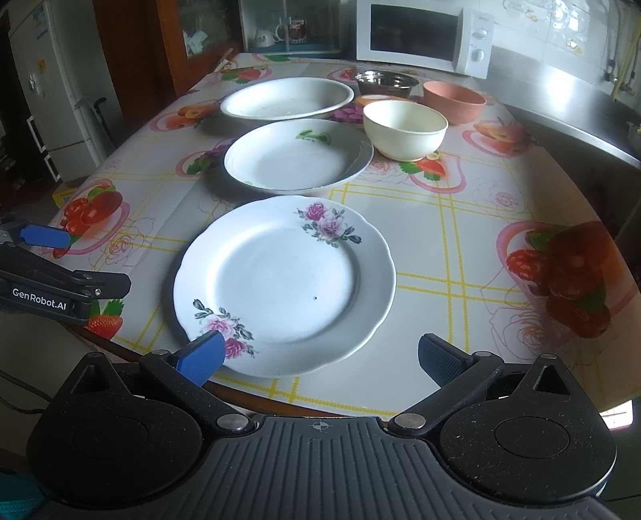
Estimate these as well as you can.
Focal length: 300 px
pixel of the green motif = (322, 138)
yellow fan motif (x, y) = Not visible
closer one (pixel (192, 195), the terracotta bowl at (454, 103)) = Pixel (192, 195)
